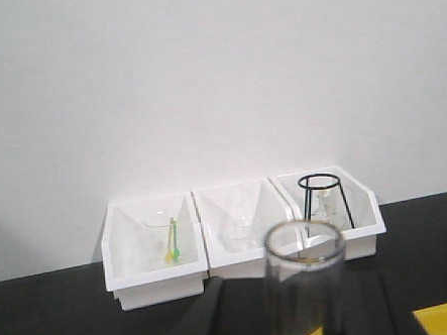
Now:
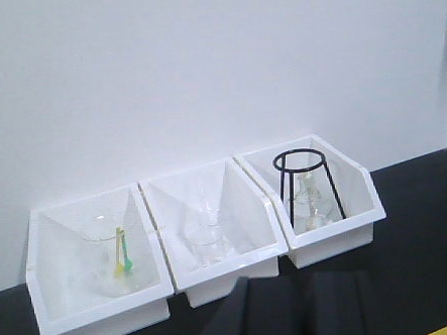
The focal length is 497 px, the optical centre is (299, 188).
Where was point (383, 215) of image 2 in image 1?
[384, 230]
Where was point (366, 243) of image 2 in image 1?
[371, 253]
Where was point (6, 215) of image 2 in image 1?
[90, 205]
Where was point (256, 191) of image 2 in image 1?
[282, 202]
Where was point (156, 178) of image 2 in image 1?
[206, 189]
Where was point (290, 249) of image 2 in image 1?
[303, 248]
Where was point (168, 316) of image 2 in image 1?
[201, 291]
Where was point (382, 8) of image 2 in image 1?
[401, 67]
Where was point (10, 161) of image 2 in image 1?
[99, 164]
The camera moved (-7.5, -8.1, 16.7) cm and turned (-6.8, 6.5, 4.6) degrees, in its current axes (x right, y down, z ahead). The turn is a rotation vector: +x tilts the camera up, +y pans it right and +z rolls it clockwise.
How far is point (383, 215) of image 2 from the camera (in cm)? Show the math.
Same point in image 1: (384, 230)
Lens distortion: small
With the camera's turn undone = (384, 230) rotated by (6.8, -6.5, -4.6) degrees = (327, 166)
Shift in x = 327 - 383 = -56 px
Pixels from centre = 327 - 299 = 28 px
Depth = (focal length * move right - pixels from centre * move ahead) / shift = (497 * (-7.5) - 28 * 16.7) / (-56) = (-3727.5 - 467.6) / (-56) = -4195.1 / (-56) = 74.9 cm
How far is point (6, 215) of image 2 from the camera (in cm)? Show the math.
Same point in image 1: (90, 205)
Lens distortion: small
With the camera's turn undone = (90, 205) rotated by (6.8, -6.5, -4.6) degrees = (20, 165)
Shift in y = 165 - 215 = -50 px
Pixels from centre = 165 - 188 = -23 px
Depth = (focal length * move down - pixels from centre * move ahead) / shift = (497 * (-8.1) - (-23) * 16.7) / (-50) = (-4025.7 - (-384.1)) / (-50) = -3641.6 / (-50) = 72.8 cm
